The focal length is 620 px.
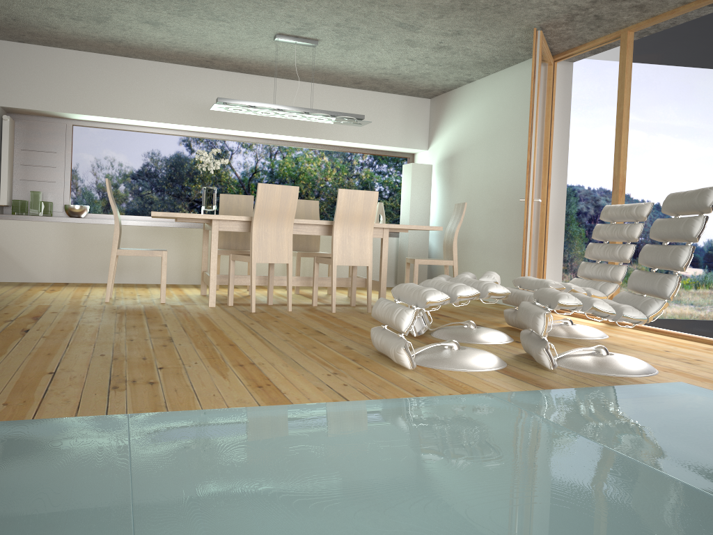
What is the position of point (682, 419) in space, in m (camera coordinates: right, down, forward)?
(1.24, 0.65, 2.35)

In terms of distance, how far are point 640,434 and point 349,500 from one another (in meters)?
1.19

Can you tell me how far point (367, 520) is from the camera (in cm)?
140

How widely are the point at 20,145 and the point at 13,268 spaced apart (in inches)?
53.5

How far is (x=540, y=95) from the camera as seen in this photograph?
5.36 meters

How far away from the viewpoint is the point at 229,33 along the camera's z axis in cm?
568

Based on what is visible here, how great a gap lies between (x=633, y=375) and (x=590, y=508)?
177cm

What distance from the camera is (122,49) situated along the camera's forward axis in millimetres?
6360

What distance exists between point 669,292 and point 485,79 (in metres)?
4.28

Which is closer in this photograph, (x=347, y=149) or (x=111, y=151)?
(x=111, y=151)

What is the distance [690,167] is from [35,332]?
4501mm

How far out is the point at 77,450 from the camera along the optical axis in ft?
5.72

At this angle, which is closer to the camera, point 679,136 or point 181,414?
point 181,414

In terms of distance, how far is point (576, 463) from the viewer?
182 centimetres

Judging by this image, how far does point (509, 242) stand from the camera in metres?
6.28

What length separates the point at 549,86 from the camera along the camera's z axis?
5.84m

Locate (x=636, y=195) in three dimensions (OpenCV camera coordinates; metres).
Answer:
(2.24, -0.43, 4.95)

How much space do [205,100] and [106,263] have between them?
211 centimetres

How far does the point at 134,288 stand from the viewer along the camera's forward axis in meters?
6.32

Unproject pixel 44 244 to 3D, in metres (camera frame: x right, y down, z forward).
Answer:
(-3.26, -0.04, 6.45)

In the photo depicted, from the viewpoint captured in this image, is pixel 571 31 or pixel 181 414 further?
pixel 571 31

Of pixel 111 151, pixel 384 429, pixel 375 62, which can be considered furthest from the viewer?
pixel 111 151

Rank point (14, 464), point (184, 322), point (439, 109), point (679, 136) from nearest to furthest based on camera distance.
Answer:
1. point (14, 464)
2. point (184, 322)
3. point (679, 136)
4. point (439, 109)
